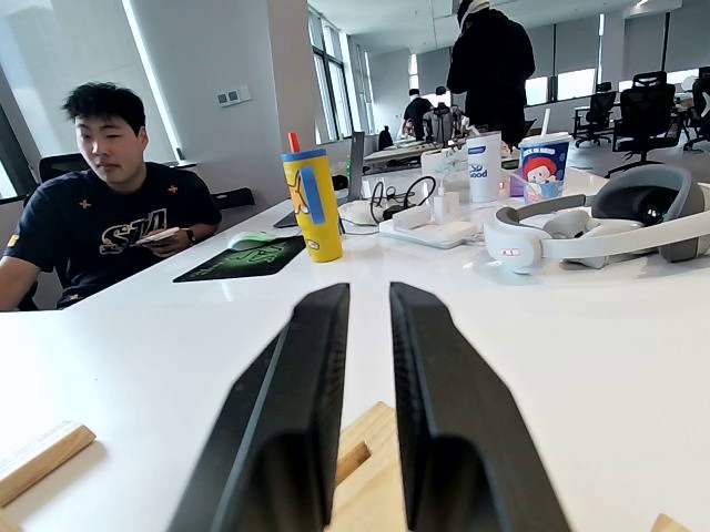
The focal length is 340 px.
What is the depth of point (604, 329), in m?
0.322
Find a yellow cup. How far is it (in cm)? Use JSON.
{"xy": [306, 169], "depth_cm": 58.9}
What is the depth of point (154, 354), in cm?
43.0
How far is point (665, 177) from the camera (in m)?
0.438
